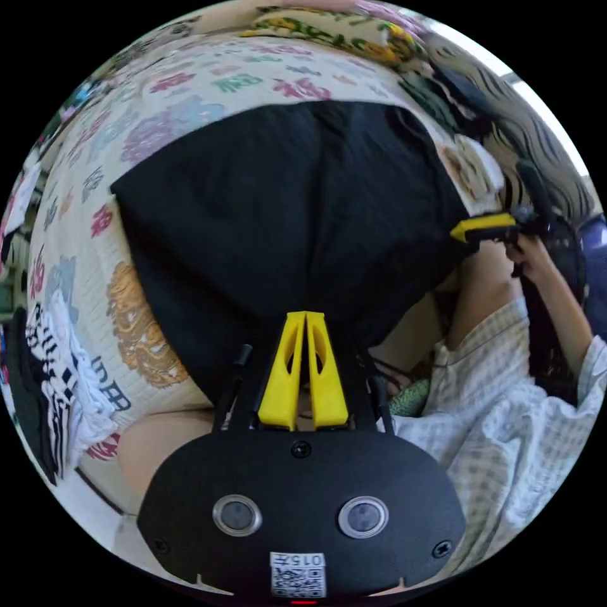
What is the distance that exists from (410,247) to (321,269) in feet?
0.523

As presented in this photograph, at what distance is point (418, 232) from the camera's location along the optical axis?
0.806 ft

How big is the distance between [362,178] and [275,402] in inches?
11.38

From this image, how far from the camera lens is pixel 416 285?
10.42 inches

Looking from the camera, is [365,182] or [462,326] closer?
[365,182]

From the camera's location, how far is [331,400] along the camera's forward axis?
6.5 centimetres

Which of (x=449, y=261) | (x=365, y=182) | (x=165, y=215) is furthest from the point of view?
(x=449, y=261)

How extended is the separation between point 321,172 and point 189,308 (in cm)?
24.1

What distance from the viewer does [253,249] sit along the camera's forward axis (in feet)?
0.592

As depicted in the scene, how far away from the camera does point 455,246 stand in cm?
28.2

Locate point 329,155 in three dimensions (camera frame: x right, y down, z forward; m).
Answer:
(0.038, -0.218, 0.208)

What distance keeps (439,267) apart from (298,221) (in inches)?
11.19

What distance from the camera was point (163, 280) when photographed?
168 millimetres

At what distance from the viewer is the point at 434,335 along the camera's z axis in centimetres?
94.3

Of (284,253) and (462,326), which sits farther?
(462,326)

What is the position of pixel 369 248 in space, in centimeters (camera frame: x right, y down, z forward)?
(8.7, -7.4, 22.2)

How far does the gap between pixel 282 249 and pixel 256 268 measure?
35mm

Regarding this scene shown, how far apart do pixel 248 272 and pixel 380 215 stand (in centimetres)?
19.8

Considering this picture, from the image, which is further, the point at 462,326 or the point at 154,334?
the point at 462,326

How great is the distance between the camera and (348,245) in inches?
8.44

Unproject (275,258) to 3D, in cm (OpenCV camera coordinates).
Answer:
(-3.1, -4.9, 18.9)

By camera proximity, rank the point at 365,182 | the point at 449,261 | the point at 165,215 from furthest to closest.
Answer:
the point at 449,261 → the point at 365,182 → the point at 165,215

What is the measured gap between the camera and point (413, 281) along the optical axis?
258 mm
